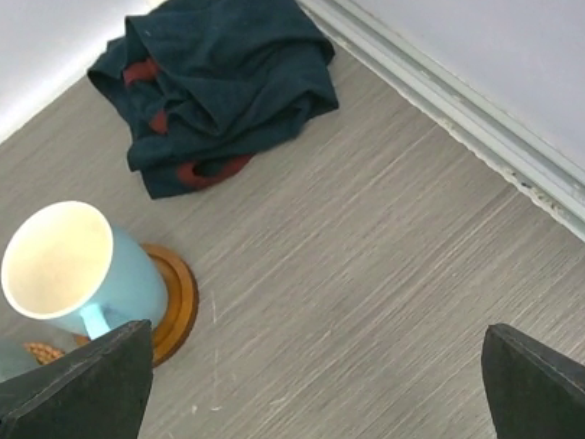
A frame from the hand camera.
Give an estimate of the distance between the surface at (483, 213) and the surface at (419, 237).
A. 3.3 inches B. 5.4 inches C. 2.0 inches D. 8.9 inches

C

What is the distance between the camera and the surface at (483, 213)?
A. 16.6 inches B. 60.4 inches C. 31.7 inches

A

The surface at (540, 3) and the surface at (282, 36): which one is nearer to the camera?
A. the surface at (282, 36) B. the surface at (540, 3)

B

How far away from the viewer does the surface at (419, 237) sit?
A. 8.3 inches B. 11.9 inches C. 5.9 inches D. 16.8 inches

D

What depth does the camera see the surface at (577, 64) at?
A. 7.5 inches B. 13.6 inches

B

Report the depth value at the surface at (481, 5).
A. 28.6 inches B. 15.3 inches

B

